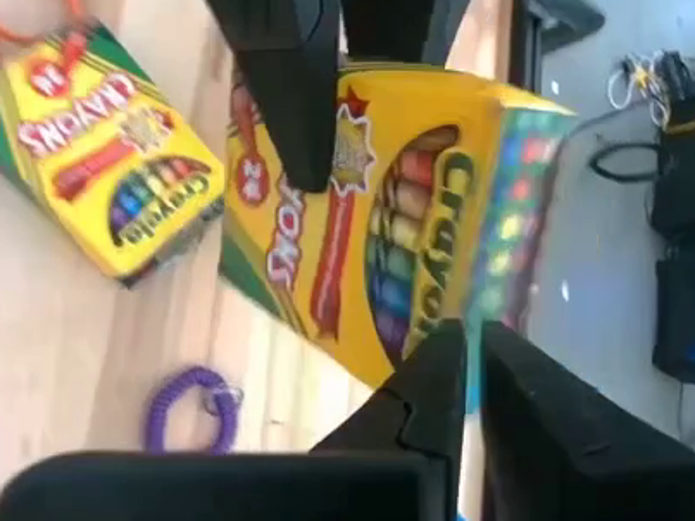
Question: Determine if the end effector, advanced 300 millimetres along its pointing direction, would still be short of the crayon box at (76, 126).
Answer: Nope

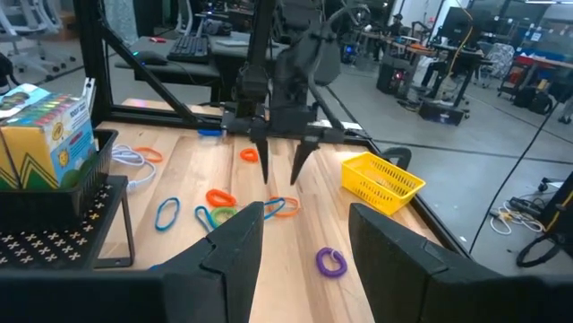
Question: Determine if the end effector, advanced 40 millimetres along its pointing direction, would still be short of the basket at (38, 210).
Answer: Yep

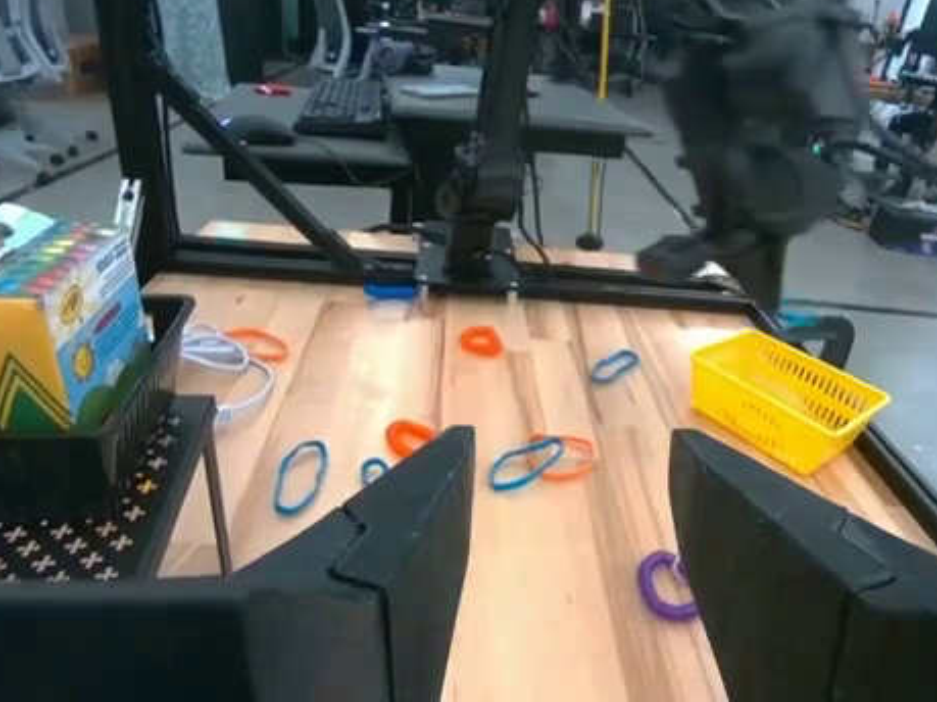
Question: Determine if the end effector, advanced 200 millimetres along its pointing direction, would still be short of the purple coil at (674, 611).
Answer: Yep

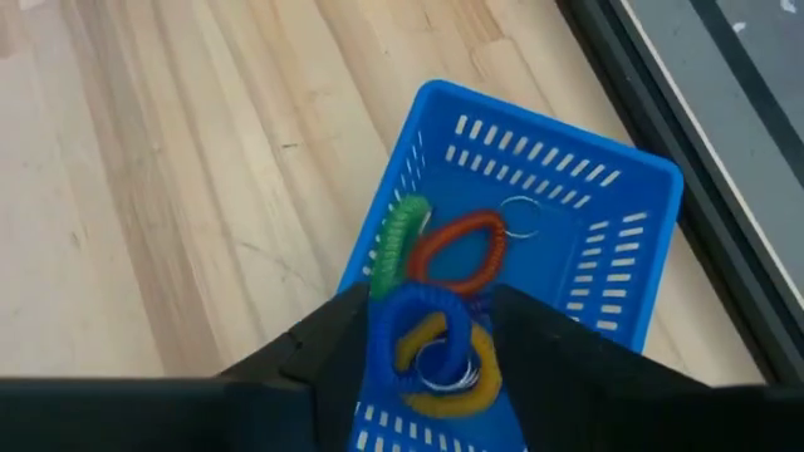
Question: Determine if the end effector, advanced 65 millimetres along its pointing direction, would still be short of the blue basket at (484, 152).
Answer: Yep

